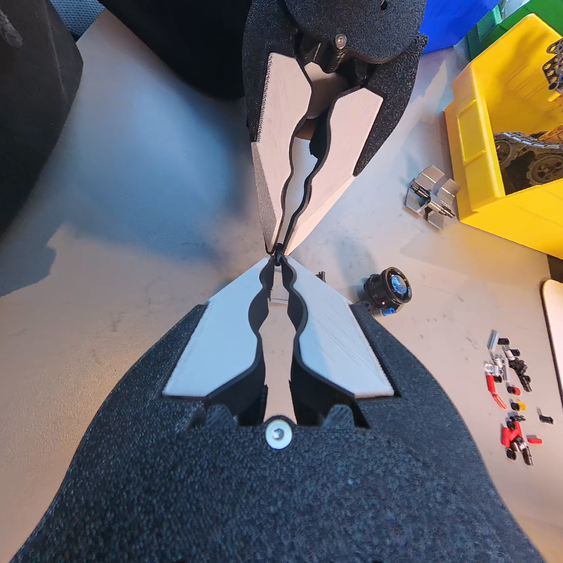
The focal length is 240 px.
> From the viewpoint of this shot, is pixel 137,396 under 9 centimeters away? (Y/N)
Y
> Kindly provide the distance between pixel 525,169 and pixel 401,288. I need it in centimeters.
28.7
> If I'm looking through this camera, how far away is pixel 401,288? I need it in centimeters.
18.6
